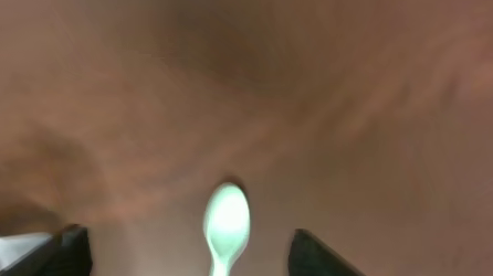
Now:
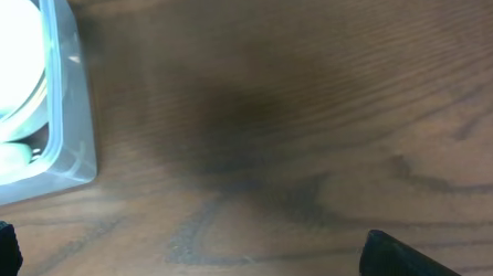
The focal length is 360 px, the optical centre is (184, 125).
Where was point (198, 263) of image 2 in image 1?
out of view
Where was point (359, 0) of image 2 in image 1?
[366, 186]
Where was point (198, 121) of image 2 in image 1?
out of view
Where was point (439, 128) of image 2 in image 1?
out of view
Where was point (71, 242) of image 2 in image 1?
out of view
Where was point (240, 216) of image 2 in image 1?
out of view
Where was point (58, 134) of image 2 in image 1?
out of view
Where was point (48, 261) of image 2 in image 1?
out of view
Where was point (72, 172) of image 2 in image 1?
out of view
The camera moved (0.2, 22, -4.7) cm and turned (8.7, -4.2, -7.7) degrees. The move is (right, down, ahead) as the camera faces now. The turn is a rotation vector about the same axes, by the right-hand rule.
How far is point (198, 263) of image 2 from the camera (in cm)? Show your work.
Same point in image 1: out of view, so can't triangulate
Estimated depth: about 25.9 cm
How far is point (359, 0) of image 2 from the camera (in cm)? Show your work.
Same point in image 1: (366, 186)
Lens distortion: small
With the camera's turn undone = (366, 186) rotated by (-8.7, 4.2, 7.7) degrees = (395, 276)
Parallax in y = 276 - 0 = 276 px
Pixels from centre = 276 - 125 = 151 px
Depth = (focal length * move down - pixels from centre * move ahead) / parallax = (360 * 22 - 151 * (-4.7)) / 276 = (7920 - (-709.7)) / 276 = 8629.7 / 276 = 31.3 cm
